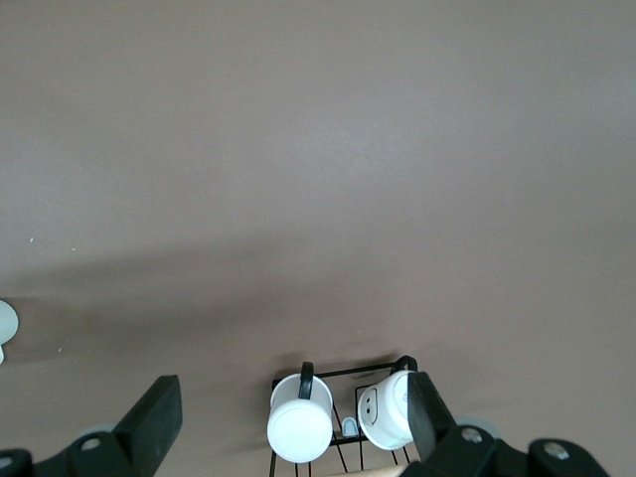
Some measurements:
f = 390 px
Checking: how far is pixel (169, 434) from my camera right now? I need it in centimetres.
13.7 centimetres
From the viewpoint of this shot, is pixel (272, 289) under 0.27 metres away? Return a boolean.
false
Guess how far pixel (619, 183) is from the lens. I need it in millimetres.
621 millimetres
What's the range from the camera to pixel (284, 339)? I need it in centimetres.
63.9 centimetres
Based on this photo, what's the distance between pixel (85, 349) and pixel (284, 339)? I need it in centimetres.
32.8 centimetres
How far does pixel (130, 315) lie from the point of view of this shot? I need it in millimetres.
624 millimetres
